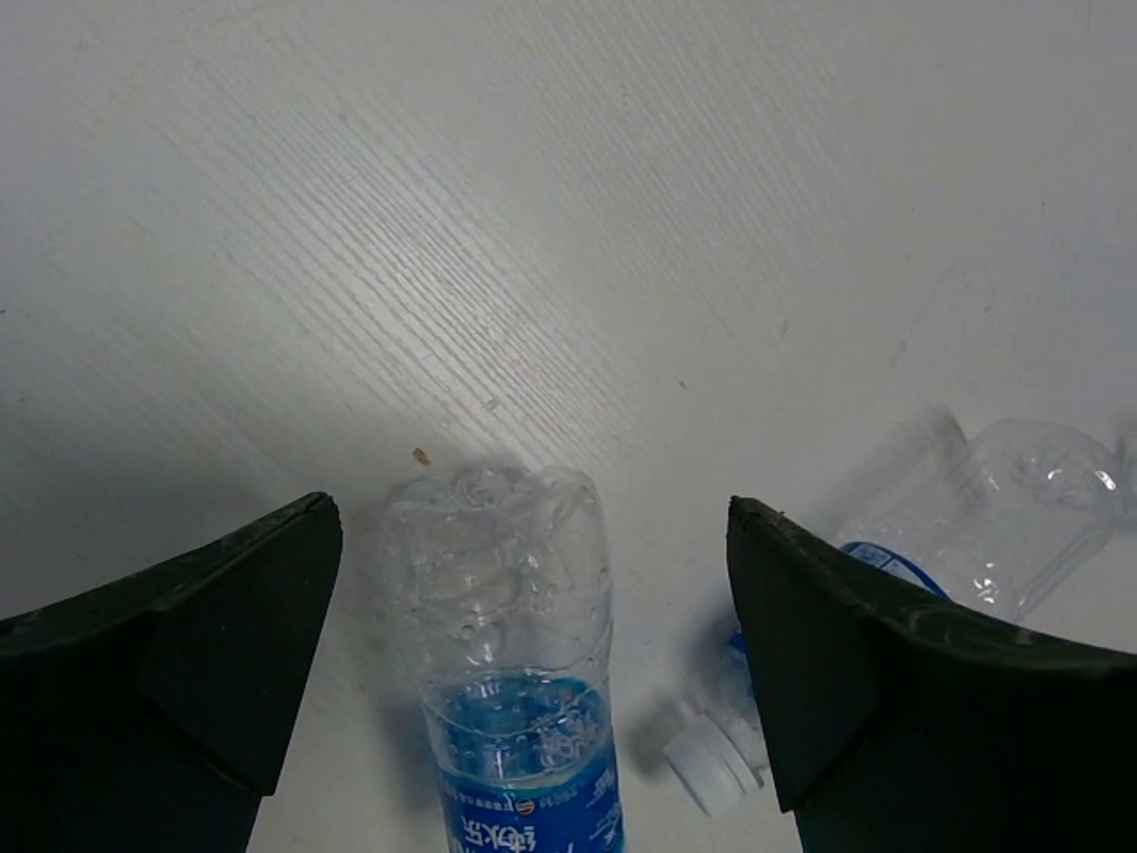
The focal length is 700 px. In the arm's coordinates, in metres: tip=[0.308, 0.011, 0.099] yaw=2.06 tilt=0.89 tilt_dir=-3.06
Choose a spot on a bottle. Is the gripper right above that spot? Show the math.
Bottle: pixel (494, 558)
Where the gripper would land: (425, 463)
Gap right in the image ≈ 0.018 m
Gap up in the image ≈ -0.030 m
Image right, in the arm's axes = (cos(yaw), sin(yaw)) = (cos(2.06), sin(2.06)) = (-0.470, 0.883)
Image up, in the arm's axes = (-sin(yaw), cos(yaw)) = (-0.883, -0.470)
Move = gap right × image right + gap up × image up = 0.018 × (-0.470, 0.883) + (-0.030) × (-0.883, -0.470) = (0.018, 0.030) m
Goal = tip + move = (0.308, 0.011) + (0.018, 0.030) = (0.326, 0.041) m
Distance to move = √(0.018² + 0.030²) = 0.035 m
Lined up (within 0.02 m)? 0.035 ≥ 0.02, so no
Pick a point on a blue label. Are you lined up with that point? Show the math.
Blue label: pixel (574, 816)
Where the gripper would land: (425, 463)
Gap right in the image ≈ 0.025 m
Gap up in the image ≈ -0.095 m
Image right, in the arm's axes = (cos(yaw), sin(yaw)) = (cos(2.06), sin(2.06)) = (-0.470, 0.883)
Image up, in the arm's axes = (-sin(yaw), cos(yaw)) = (-0.883, -0.470)
Move = gap right × image right + gap up × image up = 0.025 × (-0.470, 0.883) + (-0.095) × (-0.883, -0.470) = (0.072, 0.067) m
Goal = tip + move = (0.308, 0.011) + (0.072, 0.067) = (0.380, 0.078) m
Distance to move = √(0.072² + 0.067²) = 0.098 m
Lined up (within 0.02 m)? 0.098 ≥ 0.02, so no
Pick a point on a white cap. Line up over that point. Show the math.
White cap: pixel (707, 763)
Where the gripper would land: (425, 463)
Gap right in the image ≈ 0.092 m
Gap up in the image ≈ -0.110 m
Image right, in the arm's axes = (cos(yaw), sin(yaw)) = (cos(2.06), sin(2.06)) = (-0.470, 0.883)
Image up, in the arm's axes = (-sin(yaw), cos(yaw)) = (-0.883, -0.470)
Move = gap right × image right + gap up × image up = 0.092 × (-0.470, 0.883) + (-0.110) × (-0.883, -0.470) = (0.054, 0.133) m
Goal = tip + move = (0.308, 0.011) + (0.054, 0.133) = (0.362, 0.144) m
Distance to move = √(0.054² + 0.133²) = 0.144 m
Already lined up (within 0.02 m)? 0.144 ≥ 0.02, so no
